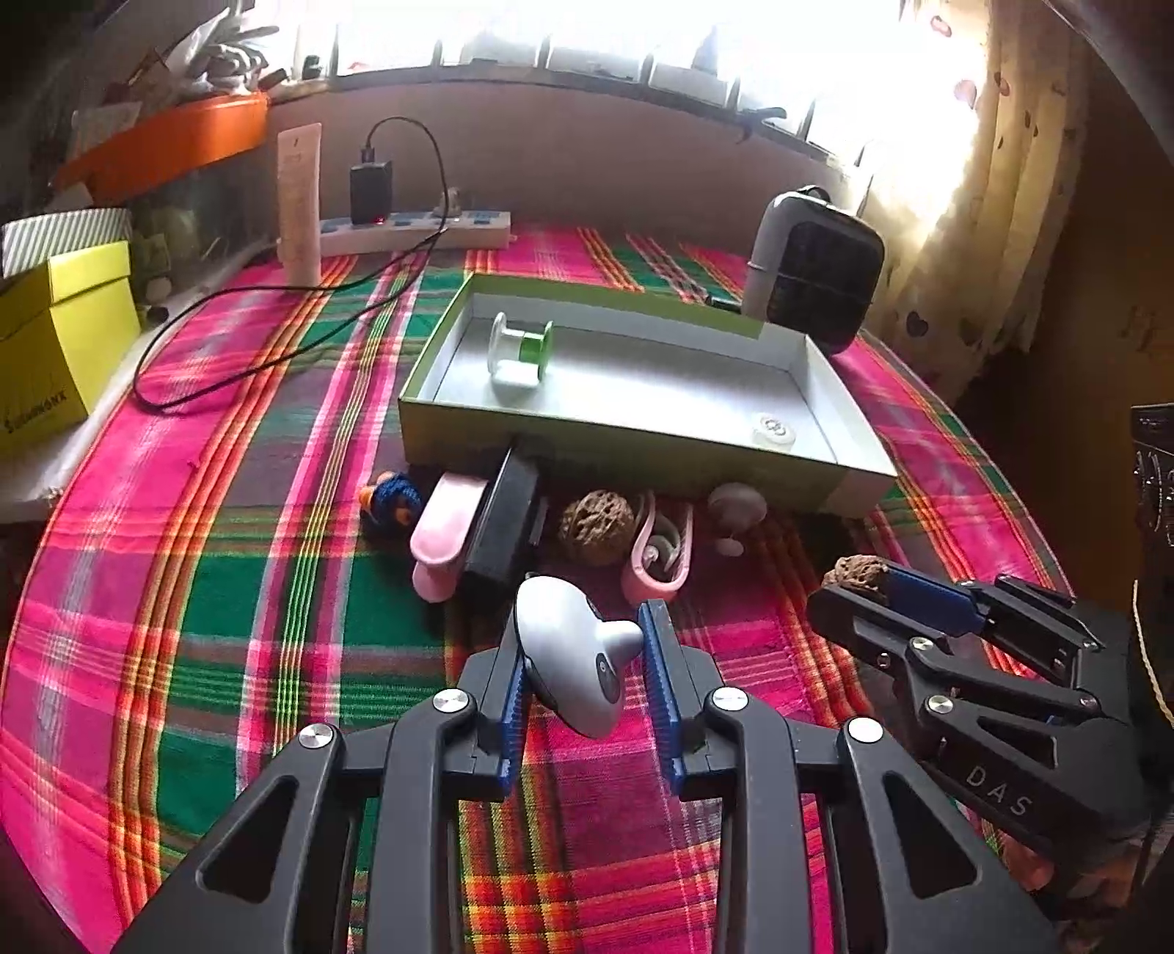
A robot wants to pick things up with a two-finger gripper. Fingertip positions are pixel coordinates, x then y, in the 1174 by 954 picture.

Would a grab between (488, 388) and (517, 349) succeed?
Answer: Yes

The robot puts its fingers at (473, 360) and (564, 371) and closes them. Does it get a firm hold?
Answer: Yes

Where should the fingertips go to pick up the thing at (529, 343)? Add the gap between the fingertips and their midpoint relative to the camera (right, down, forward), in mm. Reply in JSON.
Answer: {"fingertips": [[469, 366], [566, 373]], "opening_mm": 54, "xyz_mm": [-38, -71, 239]}

